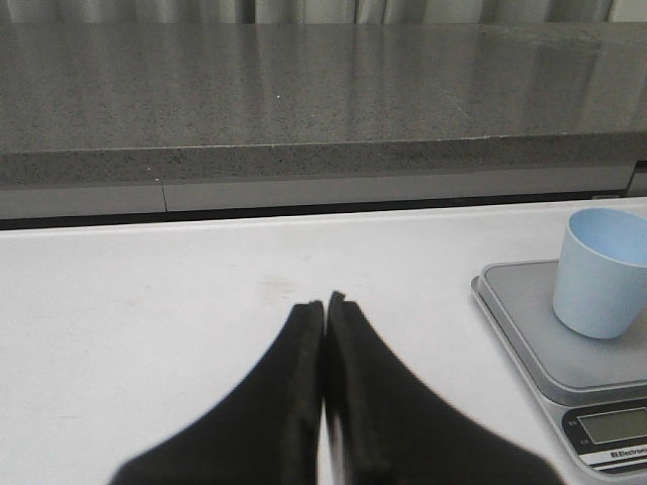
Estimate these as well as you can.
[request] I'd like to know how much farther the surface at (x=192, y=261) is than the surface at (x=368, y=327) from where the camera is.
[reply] about 16.6 inches
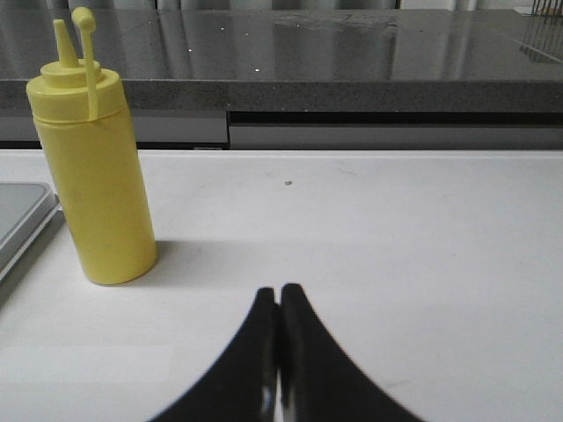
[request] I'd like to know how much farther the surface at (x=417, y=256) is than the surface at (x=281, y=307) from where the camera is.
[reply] about 11.4 inches
